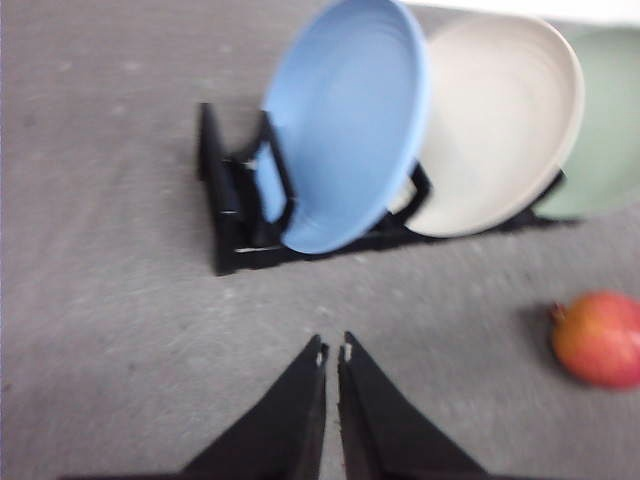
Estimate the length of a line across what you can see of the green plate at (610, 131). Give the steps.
Physical size ≈ 19.2 cm
Opposite edges: (585, 32), (585, 213)
Apparent size = 213 − 32 = 181 px
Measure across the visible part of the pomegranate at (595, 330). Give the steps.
Physical size ≈ 7.7 cm
Opposite edges: (595, 291), (595, 386)
Apparent size = 386 − 291 = 95 px
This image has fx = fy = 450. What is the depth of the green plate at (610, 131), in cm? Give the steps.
Depth = focal length × physical size / apparent size = 450 × 19.2 / 181 = 47.7 cm
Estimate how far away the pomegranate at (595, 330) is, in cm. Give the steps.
Depth = focal length × physical size / apparent size = 450 × 7.7 / 95 = 36.5 cm
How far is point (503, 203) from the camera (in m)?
0.38
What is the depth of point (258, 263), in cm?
38.3
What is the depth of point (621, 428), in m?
0.38
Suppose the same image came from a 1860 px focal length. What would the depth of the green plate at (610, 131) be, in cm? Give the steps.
Depth = focal length × physical size / apparent size = 1860 × 19.2 / 181 = 197.3 cm
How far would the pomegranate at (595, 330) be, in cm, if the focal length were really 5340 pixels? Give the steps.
Depth = focal length × physical size / apparent size = 5340 × 7.7 / 95 = 432.8 cm
